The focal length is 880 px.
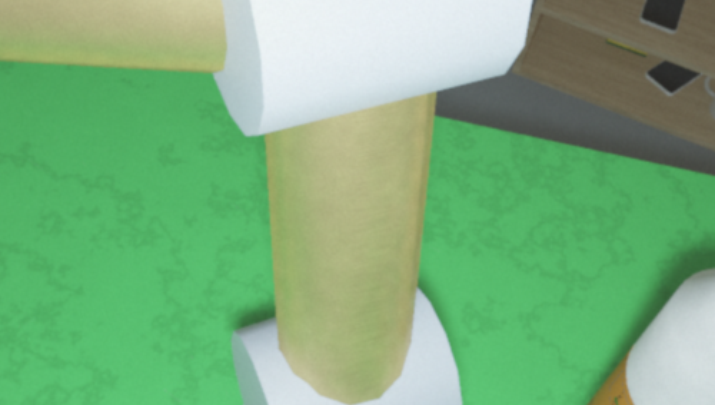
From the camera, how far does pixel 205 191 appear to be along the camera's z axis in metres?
0.811

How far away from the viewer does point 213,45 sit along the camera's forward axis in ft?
1.199

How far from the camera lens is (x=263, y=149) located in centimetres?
84.5

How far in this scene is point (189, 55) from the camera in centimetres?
37.7

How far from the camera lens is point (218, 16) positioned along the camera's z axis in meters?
0.356

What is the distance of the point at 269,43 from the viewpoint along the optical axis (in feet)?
1.038

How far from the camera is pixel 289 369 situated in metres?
0.522

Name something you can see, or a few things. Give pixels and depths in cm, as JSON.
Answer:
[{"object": "bottle", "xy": [699, 378], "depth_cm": 49.4}]

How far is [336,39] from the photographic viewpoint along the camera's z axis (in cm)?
32.5
